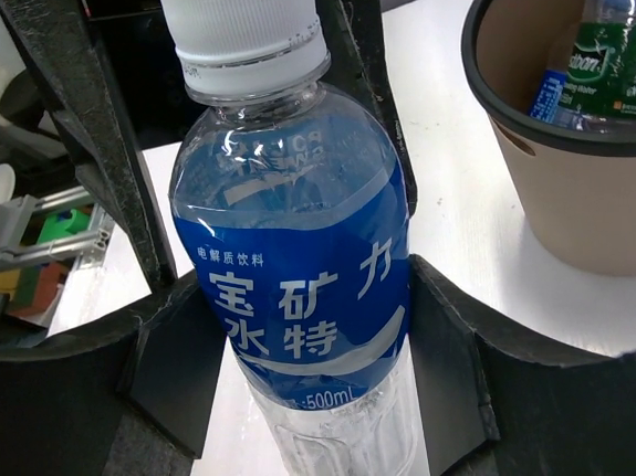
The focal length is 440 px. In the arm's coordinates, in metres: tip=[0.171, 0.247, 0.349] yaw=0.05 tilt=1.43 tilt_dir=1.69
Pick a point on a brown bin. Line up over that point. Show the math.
Brown bin: pixel (592, 200)
Going straight down, the gripper lands at: (319, 263)
Error right in the picture ≈ 0.114 m
Error up in the picture ≈ 0.087 m
Picture right, in the arm's axes = (cos(yaw), sin(yaw)) = (cos(0.05), sin(0.05)) = (0.999, 0.050)
Picture up, in the arm's axes = (-sin(yaw), cos(yaw)) = (-0.050, 0.999)
Move = error right × picture right + error up × picture up = 0.114 × (0.999, 0.050) + 0.087 × (-0.050, 0.999) = (0.110, 0.093) m
Goal = tip + move = (0.171, 0.247) + (0.110, 0.093) = (0.281, 0.340) m
Distance to move = √(0.110² + 0.093²) = 0.144 m
Lined up already (within 0.02 m)? 0.144 ≥ 0.02, so no
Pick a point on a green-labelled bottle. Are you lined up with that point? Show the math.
Green-labelled bottle: pixel (625, 62)
Going straight down, the gripper lands at: (319, 263)
Error right in the picture ≈ 0.146 m
Error up in the picture ≈ 0.148 m
Picture right, in the arm's axes = (cos(yaw), sin(yaw)) = (cos(0.05), sin(0.05)) = (0.999, 0.050)
Picture up, in the arm's axes = (-sin(yaw), cos(yaw)) = (-0.050, 0.999)
Move = error right × picture right + error up × picture up = 0.146 × (0.999, 0.050) + 0.148 × (-0.050, 0.999) = (0.138, 0.155) m
Goal = tip + move = (0.171, 0.247) + (0.138, 0.155) = (0.309, 0.402) m
Distance to move = √(0.138² + 0.155²) = 0.208 m
Lined up (within 0.02 m)? 0.208 ≥ 0.02, so no
